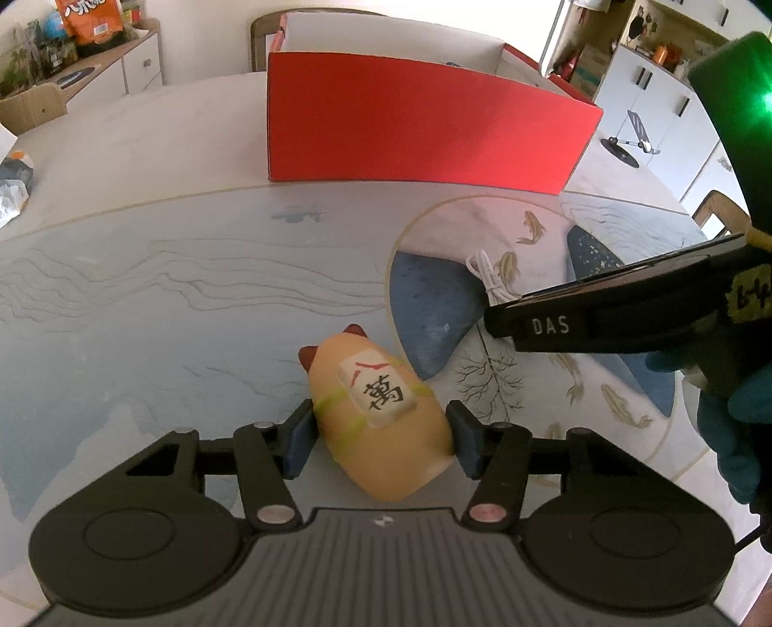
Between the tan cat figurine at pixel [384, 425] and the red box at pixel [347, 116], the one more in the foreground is the tan cat figurine.
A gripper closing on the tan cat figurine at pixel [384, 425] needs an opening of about 4.1 centimetres.
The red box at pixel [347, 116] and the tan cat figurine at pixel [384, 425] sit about 20.0 centimetres from each other.
